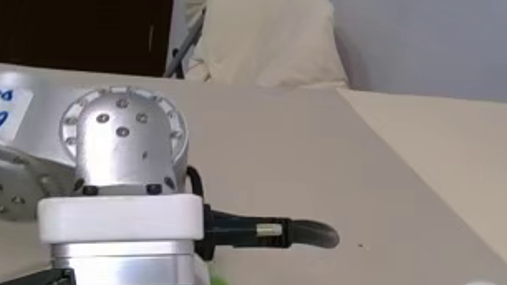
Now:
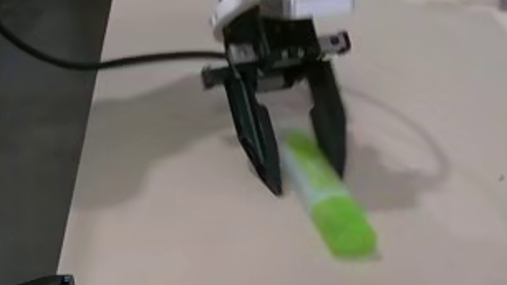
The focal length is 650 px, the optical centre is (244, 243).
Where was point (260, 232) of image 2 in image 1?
out of view
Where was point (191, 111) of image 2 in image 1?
hidden
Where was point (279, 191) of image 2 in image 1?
hidden
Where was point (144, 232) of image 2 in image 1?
out of view
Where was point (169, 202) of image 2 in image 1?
out of view
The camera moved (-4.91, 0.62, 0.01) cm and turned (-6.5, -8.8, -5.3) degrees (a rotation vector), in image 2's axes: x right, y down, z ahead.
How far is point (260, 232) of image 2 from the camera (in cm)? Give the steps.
Same point in image 1: out of view, so can't triangulate
Estimated depth ~ 35.1 cm
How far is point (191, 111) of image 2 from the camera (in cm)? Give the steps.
Same point in image 1: hidden, so can't triangulate
Estimated depth ~ 43.0 cm
